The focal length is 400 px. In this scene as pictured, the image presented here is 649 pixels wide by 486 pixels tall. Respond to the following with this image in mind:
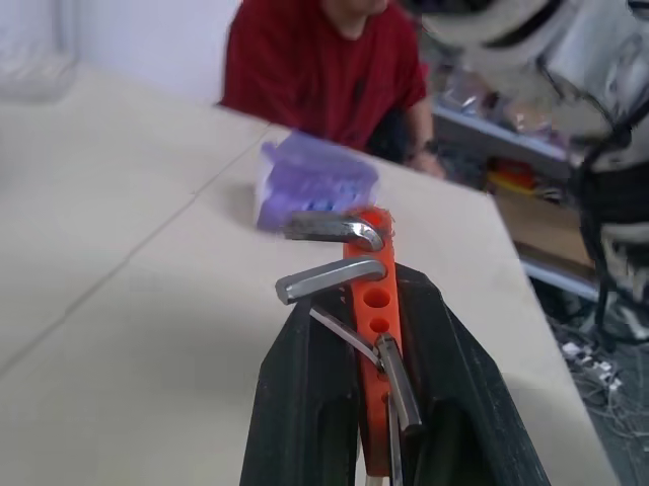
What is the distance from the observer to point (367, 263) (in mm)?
70

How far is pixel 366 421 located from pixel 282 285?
0.026m

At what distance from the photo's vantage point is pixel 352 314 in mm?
71

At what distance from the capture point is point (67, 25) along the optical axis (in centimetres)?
79.8

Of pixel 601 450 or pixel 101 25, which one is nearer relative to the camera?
pixel 601 450

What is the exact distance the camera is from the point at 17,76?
44.9 centimetres

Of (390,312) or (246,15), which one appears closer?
(390,312)

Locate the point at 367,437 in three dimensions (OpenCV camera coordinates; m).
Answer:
(0.007, 0.032, 0.065)

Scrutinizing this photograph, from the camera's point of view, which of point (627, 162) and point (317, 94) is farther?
point (317, 94)

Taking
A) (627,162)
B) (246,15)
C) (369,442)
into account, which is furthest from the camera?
(246,15)

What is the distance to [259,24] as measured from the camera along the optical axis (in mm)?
834

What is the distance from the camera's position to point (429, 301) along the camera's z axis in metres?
0.074

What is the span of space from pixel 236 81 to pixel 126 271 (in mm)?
673

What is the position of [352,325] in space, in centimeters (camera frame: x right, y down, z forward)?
(0.5, 1.4, 7.1)

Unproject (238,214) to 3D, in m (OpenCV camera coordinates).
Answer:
(-0.088, -0.032, 0.409)

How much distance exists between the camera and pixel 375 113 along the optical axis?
2.968 ft

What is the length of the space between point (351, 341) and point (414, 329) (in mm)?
11

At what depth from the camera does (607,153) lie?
0.204m

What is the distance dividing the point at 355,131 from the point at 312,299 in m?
0.871

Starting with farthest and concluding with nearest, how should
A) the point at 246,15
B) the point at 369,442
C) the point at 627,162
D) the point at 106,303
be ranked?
the point at 246,15
the point at 106,303
the point at 627,162
the point at 369,442

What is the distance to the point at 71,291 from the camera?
0.272 m

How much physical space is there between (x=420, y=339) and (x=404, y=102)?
3.146 feet

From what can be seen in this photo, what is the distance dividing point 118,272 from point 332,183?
0.221 m
